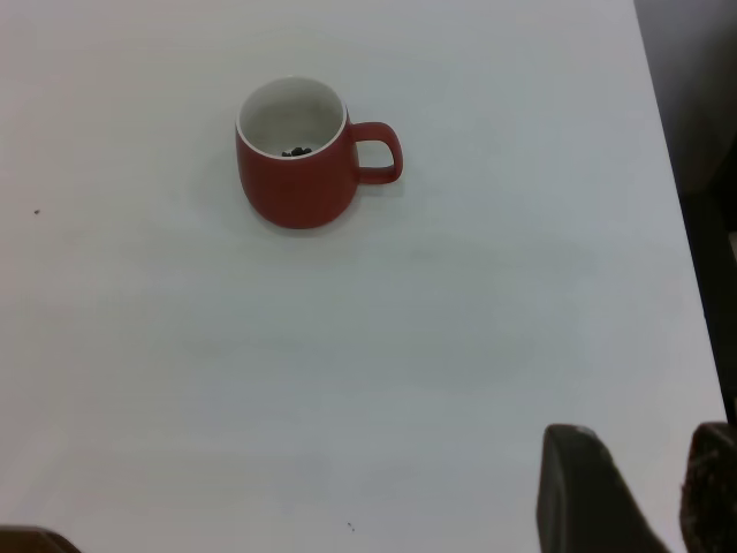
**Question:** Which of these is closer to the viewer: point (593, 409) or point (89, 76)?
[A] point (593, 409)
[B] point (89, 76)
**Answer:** A

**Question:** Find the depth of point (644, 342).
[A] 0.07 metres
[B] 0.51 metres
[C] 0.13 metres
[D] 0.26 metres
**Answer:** B

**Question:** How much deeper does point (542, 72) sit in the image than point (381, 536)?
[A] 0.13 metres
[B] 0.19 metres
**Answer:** B

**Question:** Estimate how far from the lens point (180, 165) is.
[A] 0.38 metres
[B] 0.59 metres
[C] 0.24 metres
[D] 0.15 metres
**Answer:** B

